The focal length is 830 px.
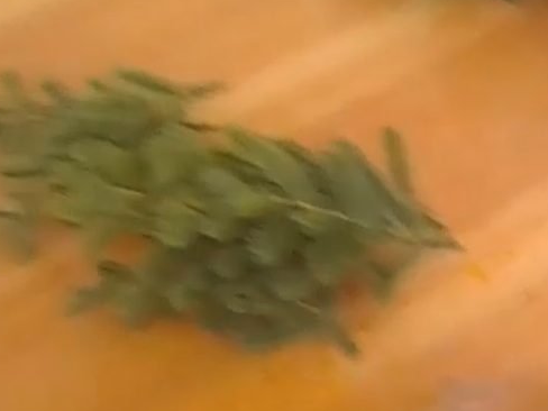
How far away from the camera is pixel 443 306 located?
1.141 ft

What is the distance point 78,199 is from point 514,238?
0.19 metres

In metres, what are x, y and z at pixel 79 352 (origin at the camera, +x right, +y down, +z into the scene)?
(-0.085, 0.064, 0.373)

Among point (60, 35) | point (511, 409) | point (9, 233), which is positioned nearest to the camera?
point (511, 409)

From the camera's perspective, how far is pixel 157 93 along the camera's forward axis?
407mm

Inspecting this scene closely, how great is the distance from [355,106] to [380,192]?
78 mm

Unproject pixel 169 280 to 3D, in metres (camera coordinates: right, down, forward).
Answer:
(-0.041, 0.030, 0.336)

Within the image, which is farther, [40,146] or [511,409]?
[40,146]

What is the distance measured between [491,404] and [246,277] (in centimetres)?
12.3

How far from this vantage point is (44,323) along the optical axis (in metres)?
0.38

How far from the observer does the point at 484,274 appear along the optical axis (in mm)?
354

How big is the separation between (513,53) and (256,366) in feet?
0.70

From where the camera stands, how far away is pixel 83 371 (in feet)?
1.21

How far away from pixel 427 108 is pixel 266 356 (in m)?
0.16

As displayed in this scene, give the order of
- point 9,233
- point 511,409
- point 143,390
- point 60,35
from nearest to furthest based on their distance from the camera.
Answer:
1. point 511,409
2. point 143,390
3. point 9,233
4. point 60,35

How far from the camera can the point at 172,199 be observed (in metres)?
0.33

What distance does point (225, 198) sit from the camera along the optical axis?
0.32 metres

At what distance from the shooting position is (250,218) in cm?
31.7

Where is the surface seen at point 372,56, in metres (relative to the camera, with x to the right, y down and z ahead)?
(0.051, -0.078, 0.432)

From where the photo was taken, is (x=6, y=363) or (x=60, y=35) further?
(x=60, y=35)

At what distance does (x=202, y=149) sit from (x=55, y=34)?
0.423 feet

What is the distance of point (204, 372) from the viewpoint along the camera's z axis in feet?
1.16

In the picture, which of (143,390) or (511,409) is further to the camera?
(143,390)
